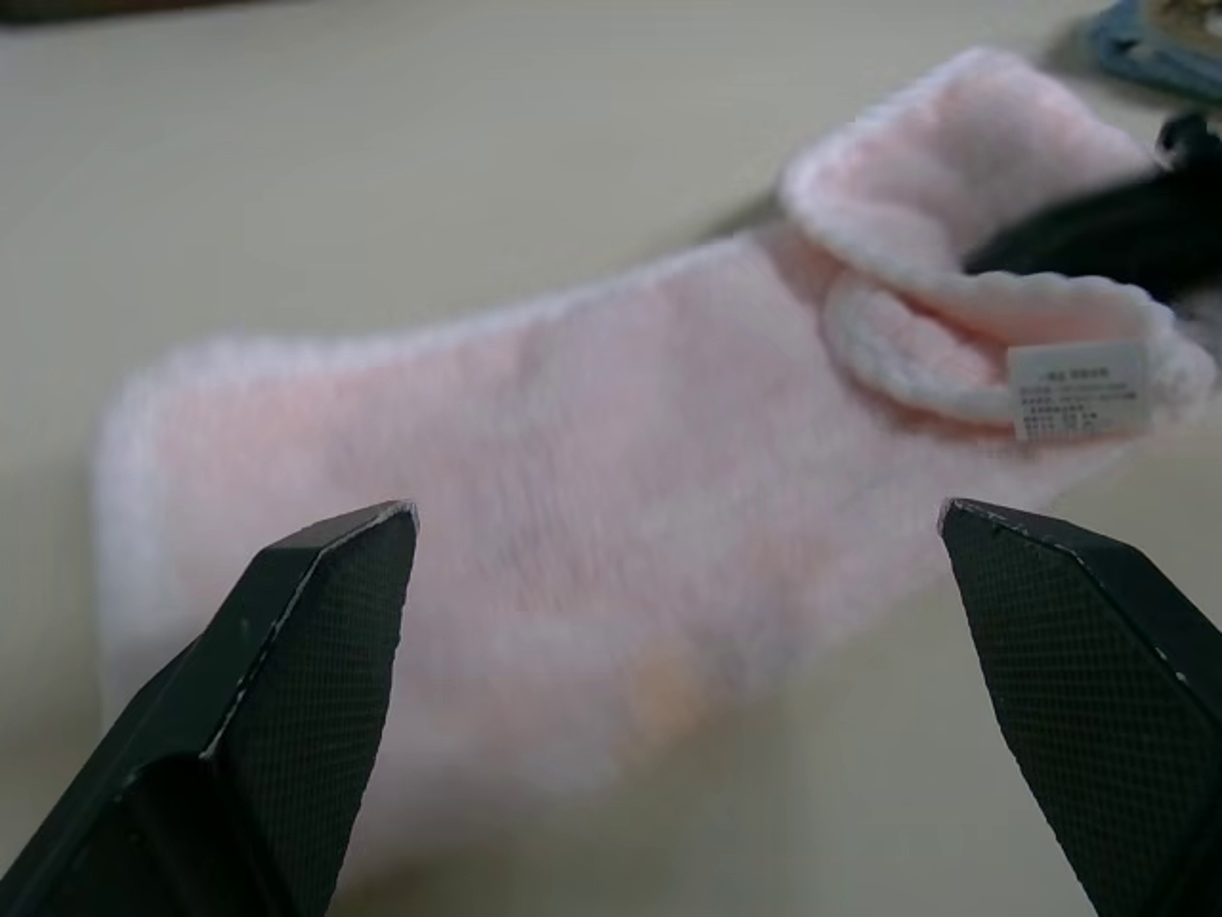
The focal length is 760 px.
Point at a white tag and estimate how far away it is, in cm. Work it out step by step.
Location: (1072, 390)
Edge pixels: (1076, 345), (1082, 436)
Apparent size = √((1082 − 1076)² + (436 − 345)²) = 91 px
Physical size ≈ 2.2 cm
Distance = focal length × physical size / apparent size = 760 × 2.2 / 91 = 18.4 cm
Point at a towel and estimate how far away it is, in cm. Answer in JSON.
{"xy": [680, 469], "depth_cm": 16.9}
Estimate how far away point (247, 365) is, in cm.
17.2
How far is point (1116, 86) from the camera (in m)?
0.368
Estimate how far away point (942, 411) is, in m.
0.182
